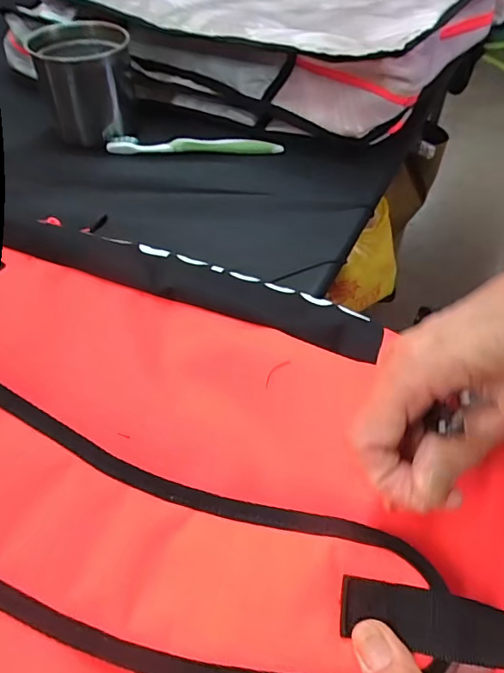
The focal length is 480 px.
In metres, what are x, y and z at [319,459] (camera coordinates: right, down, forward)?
(0.039, 0.071, 0.277)

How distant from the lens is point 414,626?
0.205 m

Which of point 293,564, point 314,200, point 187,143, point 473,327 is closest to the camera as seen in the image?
point 473,327

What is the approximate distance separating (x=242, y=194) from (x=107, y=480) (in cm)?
31.4

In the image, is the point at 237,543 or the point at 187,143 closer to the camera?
the point at 237,543

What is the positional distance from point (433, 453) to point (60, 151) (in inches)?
19.76

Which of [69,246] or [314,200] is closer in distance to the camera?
[69,246]

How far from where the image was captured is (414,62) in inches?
17.98

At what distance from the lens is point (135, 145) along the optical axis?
514mm

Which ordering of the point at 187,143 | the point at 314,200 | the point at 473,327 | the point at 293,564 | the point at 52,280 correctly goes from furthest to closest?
the point at 187,143 > the point at 314,200 > the point at 52,280 > the point at 293,564 > the point at 473,327

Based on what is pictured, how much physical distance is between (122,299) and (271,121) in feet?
1.035

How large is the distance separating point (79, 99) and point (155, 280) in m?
0.277

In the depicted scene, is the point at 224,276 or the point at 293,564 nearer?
the point at 293,564

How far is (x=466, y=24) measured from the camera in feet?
1.908

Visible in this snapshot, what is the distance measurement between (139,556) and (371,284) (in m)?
0.635

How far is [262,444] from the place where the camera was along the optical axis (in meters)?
0.283

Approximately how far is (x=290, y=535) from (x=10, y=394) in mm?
165

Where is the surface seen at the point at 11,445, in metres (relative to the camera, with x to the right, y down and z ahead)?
(-0.124, 0.056, 0.248)

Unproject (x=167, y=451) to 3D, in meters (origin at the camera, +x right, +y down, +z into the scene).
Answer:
(-0.050, 0.068, 0.284)

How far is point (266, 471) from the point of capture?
278 mm

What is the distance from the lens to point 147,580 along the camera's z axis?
0.225 metres

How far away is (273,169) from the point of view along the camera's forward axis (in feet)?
1.678

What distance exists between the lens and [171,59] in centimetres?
56.4
